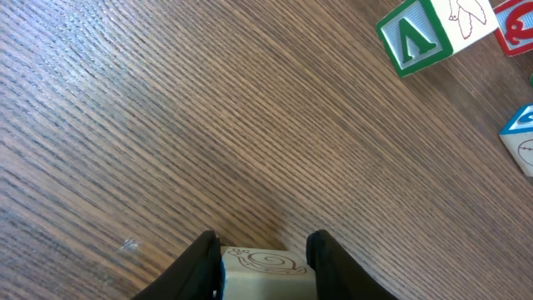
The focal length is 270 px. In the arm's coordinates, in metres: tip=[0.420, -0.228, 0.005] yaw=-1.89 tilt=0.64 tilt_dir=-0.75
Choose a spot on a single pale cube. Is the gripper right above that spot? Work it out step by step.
Single pale cube: pixel (266, 268)
Where the gripper would land: (265, 246)
Gap right in the image ≈ -0.003 m
Gap up in the image ≈ -0.004 m
Image right, in the arm's axes = (cos(yaw), sin(yaw)) = (cos(-1.89), sin(-1.89)) = (-0.314, -0.949)
Image up, in the arm's axes = (-sin(yaw), cos(yaw)) = (0.949, -0.314)
Move = gap right × image right + gap up × image up = -0.003 × (-0.314, -0.949) + (-0.004) × (0.949, -0.314) = (-0.003, 0.004) m
Target = tip + move = (0.420, -0.228) + (-0.003, 0.004) = (0.417, -0.224) m
Distance to move = √((-0.003)² + 0.004²) = 0.005 m
Lined up (within 0.02 m)? 0.005 < 0.02, so yes
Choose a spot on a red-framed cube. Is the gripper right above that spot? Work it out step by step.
Red-framed cube: pixel (515, 24)
Where the gripper would land: (265, 246)
Gap right in the image ≈ 0.142 m
Gap up in the image ≈ 0.110 m
Image right, in the arm's axes = (cos(yaw), sin(yaw)) = (cos(-1.89), sin(-1.89)) = (-0.314, -0.949)
Image up, in the arm's axes = (-sin(yaw), cos(yaw)) = (0.949, -0.314)
Move = gap right × image right + gap up × image up = 0.142 × (-0.314, -0.949) + 0.110 × (0.949, -0.314) = (0.060, -0.169) m
Target = tip + move = (0.420, -0.228) + (0.060, -0.169) = (0.480, -0.397) m
Distance to move = √(0.060² + (-0.169)²) = 0.179 m
Lined up (within 0.02 m)? 0.179 ≥ 0.02, so no
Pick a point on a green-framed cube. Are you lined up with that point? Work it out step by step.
Green-framed cube: pixel (414, 37)
Where the gripper would land: (265, 246)
Gap right in the image ≈ 0.065 m
Gap up in the image ≈ 0.086 m
Image right, in the arm's axes = (cos(yaw), sin(yaw)) = (cos(-1.89), sin(-1.89)) = (-0.314, -0.949)
Image up, in the arm's axes = (-sin(yaw), cos(yaw)) = (0.949, -0.314)
Move = gap right × image right + gap up × image up = 0.065 × (-0.314, -0.949) + 0.086 × (0.949, -0.314) = (0.061, -0.089) m
Target = tip + move = (0.420, -0.228) + (0.061, -0.089) = (0.481, -0.317) m
Distance to move = √(0.061² + (-0.089)²) = 0.108 m
Lined up (within 0.02 m)? 0.108 ≥ 0.02, so no
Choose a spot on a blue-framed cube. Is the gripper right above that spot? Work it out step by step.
Blue-framed cube: pixel (520, 137)
Where the gripper would land: (265, 246)
Gap right in the image ≈ 0.139 m
Gap up in the image ≈ 0.047 m
Image right, in the arm's axes = (cos(yaw), sin(yaw)) = (cos(-1.89), sin(-1.89)) = (-0.314, -0.949)
Image up, in the arm's axes = (-sin(yaw), cos(yaw)) = (0.949, -0.314)
Move = gap right × image right + gap up × image up = 0.139 × (-0.314, -0.949) + 0.047 × (0.949, -0.314) = (0.001, -0.147) m
Target = tip + move = (0.420, -0.228) + (0.001, -0.147) = (0.421, -0.375) m
Distance to move = √(0.001² + (-0.147)²) = 0.147 m
Lined up (within 0.02 m)? 0.147 ≥ 0.02, so no
